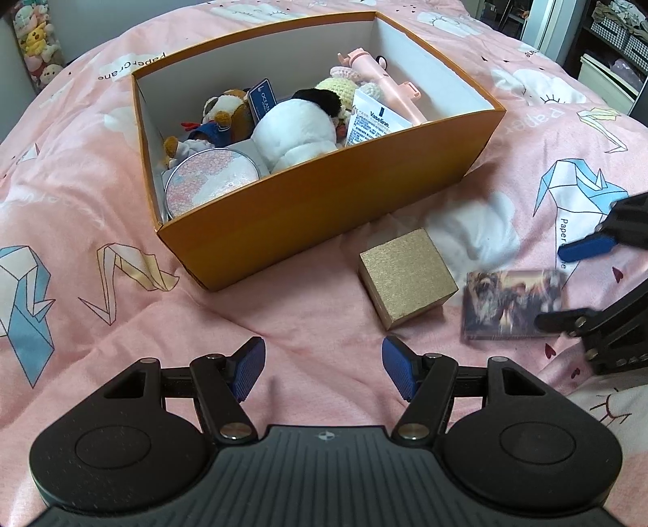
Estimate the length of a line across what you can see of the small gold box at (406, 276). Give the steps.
Actual span ≈ 5.8 cm
Endpoints: (389, 241), (423, 311)
Apparent span = √((423 - 389)² + (311 - 241)²) = 78 px
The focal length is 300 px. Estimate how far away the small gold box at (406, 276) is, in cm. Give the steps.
Depth = focal length · actual span / apparent span = 300 · 5.8 / 78 = 22.3 cm
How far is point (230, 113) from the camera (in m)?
0.254
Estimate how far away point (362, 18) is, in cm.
27.0
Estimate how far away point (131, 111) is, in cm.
27.7
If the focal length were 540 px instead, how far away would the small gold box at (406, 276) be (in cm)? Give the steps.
Depth = focal length · actual span / apparent span = 540 · 5.8 / 78 = 40.2 cm
